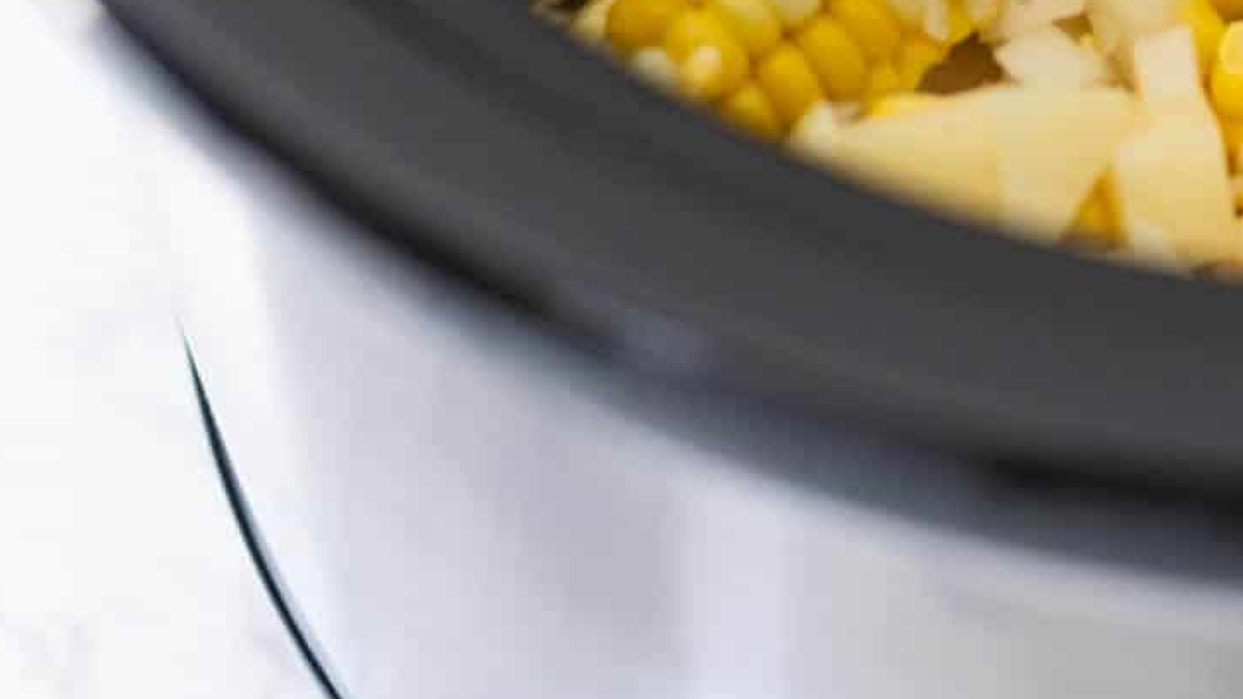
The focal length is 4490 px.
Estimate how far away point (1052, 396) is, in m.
0.337
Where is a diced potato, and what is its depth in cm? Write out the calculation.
Pixel: (987, 152)
Edges: (801, 152), (1126, 140)
Size in the image = sqrt((1126 - 801)^2 + (152 - 140)^2) = 325 px
Actual size: about 3.0 cm
Depth = focal length * actual size / size in the image = 4490 * 3.0 / 325 = 41.4 cm
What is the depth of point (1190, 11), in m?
0.447
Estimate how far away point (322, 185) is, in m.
0.345
